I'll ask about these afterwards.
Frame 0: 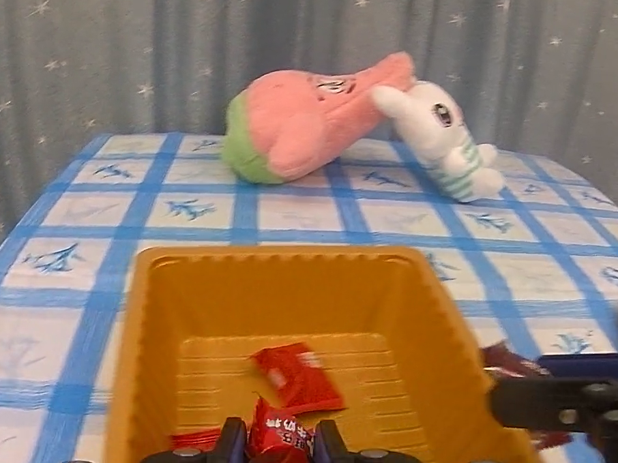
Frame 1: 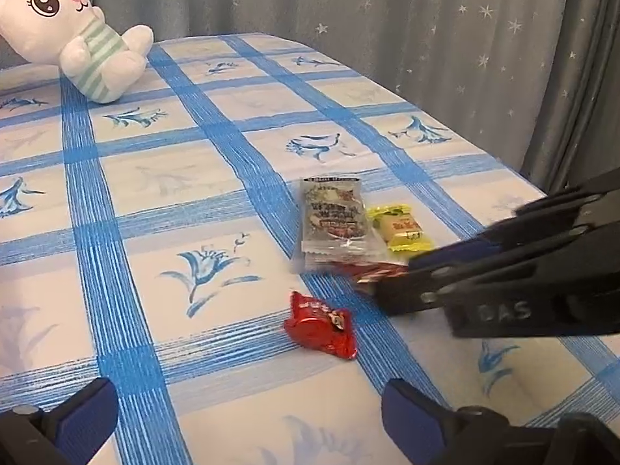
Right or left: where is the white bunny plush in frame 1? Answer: left
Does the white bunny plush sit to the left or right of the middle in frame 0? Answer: right
